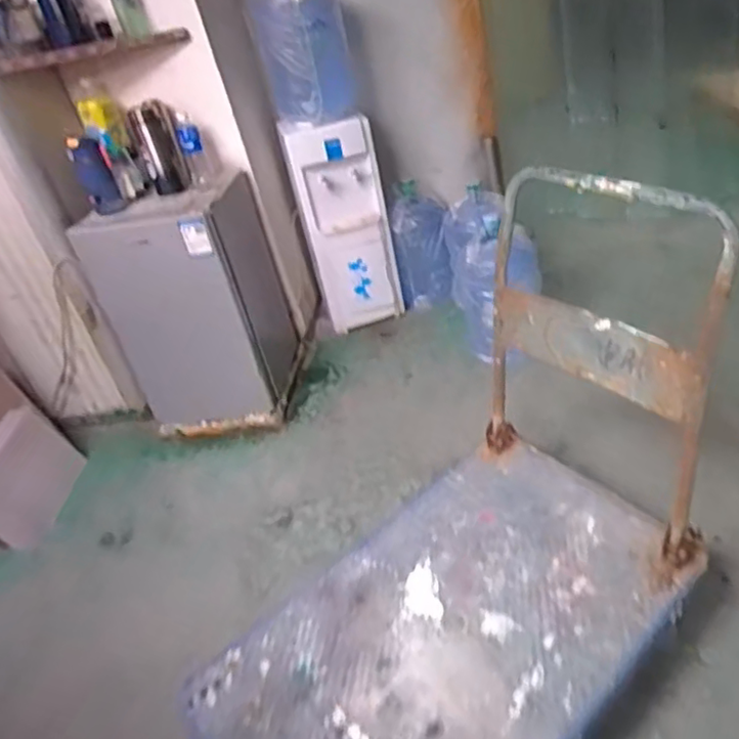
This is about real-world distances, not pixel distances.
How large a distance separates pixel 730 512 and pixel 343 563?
0.894 metres

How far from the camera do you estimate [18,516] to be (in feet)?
5.552

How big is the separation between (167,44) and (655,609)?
175.3 cm

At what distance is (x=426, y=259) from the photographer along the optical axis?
84.52 inches

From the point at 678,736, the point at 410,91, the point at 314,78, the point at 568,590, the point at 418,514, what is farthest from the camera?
the point at 410,91

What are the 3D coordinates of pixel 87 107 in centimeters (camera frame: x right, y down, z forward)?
(-68.7, -66.6, 167.0)

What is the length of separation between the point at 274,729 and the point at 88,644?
0.651 metres

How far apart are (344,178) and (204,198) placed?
0.496 m

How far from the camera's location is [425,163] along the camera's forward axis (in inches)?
85.92

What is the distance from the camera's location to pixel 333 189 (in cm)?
194.3

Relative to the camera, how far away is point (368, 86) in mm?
2053

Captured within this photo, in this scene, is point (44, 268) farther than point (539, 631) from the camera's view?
Yes

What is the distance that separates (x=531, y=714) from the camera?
1.034 meters

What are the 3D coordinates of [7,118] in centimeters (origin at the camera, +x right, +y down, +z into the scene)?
(-80.6, -58.7, 155.8)

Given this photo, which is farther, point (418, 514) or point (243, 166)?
point (243, 166)

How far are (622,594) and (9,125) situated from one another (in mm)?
1644

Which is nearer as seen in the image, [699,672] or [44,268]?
[699,672]

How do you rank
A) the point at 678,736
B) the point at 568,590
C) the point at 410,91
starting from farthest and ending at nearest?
the point at 410,91, the point at 568,590, the point at 678,736

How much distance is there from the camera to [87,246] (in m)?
1.648

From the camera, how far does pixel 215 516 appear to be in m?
1.721

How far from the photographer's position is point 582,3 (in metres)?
1.917

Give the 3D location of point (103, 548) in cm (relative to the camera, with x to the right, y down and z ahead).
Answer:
(-60.2, 40.5, 169.3)

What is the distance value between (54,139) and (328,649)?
133.8 cm
